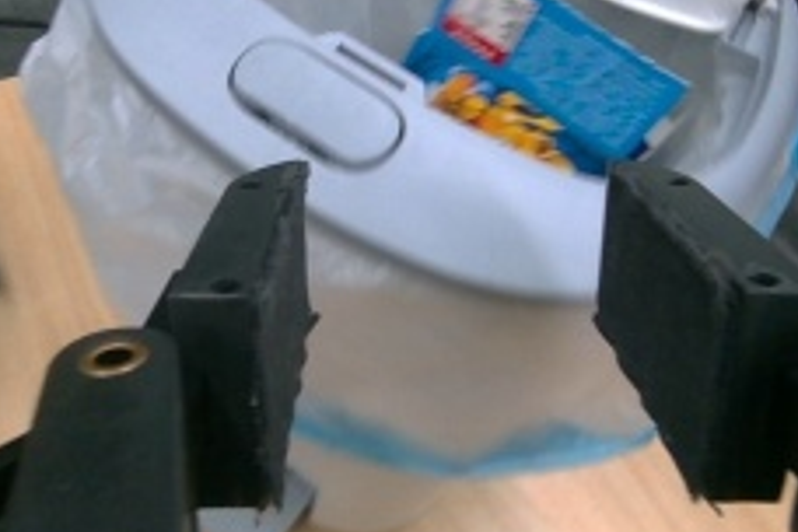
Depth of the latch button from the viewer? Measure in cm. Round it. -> 16 cm.
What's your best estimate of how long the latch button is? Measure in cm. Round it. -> 4 cm.
